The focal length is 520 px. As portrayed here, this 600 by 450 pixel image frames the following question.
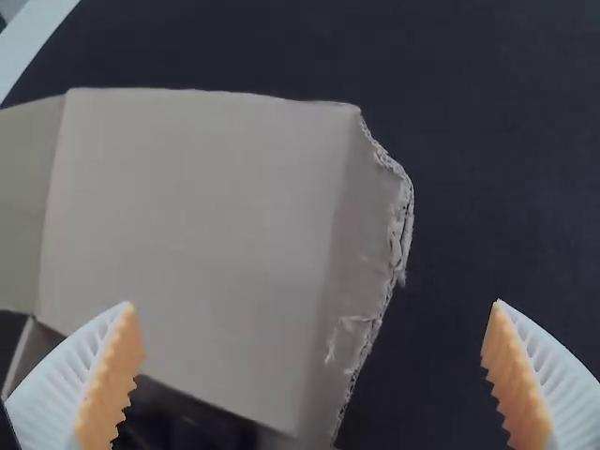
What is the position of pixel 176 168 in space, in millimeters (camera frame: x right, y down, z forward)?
(-55, -29, 211)

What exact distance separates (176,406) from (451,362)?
0.535ft

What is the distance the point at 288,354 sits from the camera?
19.3cm

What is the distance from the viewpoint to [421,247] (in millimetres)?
318

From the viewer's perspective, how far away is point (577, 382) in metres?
0.096

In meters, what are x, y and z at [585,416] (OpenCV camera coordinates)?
(0.059, 0.038, 0.087)

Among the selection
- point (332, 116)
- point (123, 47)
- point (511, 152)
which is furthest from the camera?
point (123, 47)

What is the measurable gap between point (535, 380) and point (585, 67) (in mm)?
361

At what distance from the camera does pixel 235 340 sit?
0.200 m

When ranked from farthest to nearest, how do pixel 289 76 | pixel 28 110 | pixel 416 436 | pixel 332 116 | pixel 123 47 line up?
1. pixel 123 47
2. pixel 289 76
3. pixel 416 436
4. pixel 28 110
5. pixel 332 116

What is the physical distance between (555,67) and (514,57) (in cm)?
3.8

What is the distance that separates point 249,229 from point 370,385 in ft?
0.445

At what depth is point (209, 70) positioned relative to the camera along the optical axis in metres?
0.466

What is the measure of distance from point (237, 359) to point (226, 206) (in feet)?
0.200

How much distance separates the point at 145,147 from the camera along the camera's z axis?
21.7cm

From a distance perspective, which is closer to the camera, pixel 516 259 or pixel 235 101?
pixel 235 101

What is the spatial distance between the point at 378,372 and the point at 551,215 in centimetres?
15.1

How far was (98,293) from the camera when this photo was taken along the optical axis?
226 millimetres

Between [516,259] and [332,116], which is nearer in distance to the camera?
[332,116]

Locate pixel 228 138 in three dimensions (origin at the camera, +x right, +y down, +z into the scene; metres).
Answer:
(-0.032, -0.039, 0.202)

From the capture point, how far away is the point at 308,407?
19.4 cm

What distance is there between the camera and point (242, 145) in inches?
7.87

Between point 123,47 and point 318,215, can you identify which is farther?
point 123,47
